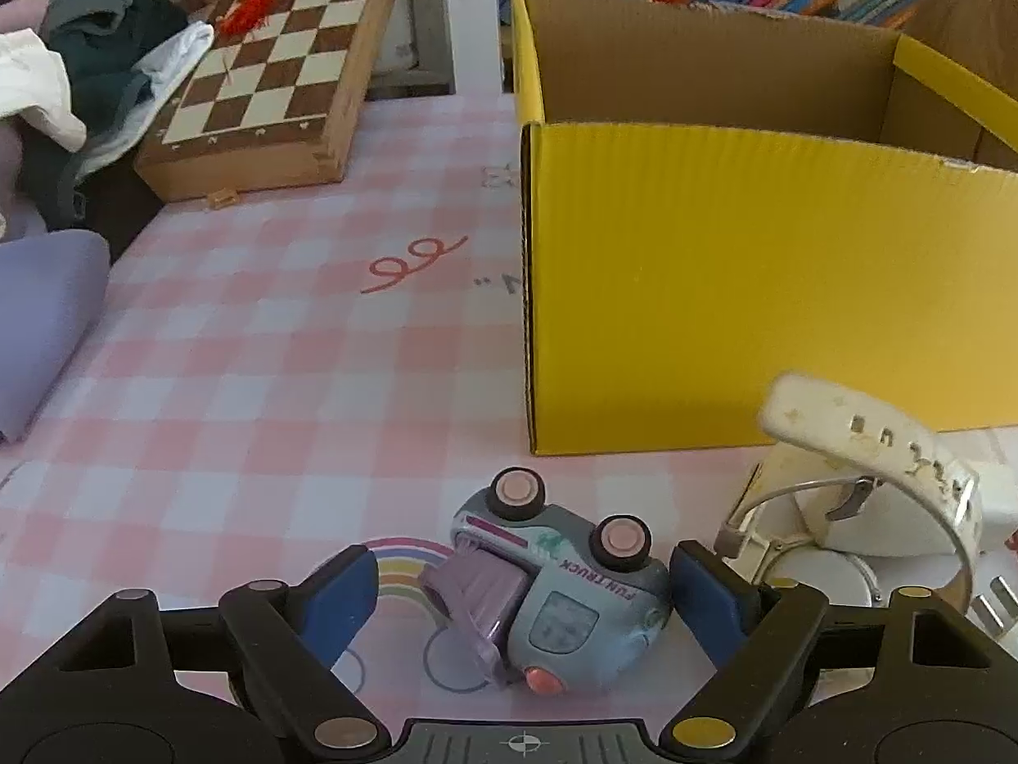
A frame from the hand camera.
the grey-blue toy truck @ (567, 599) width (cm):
5.5
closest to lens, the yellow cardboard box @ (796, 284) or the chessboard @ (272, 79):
yellow cardboard box
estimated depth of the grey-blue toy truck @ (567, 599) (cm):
13.4
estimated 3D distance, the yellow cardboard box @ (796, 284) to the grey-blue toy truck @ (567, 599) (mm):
102
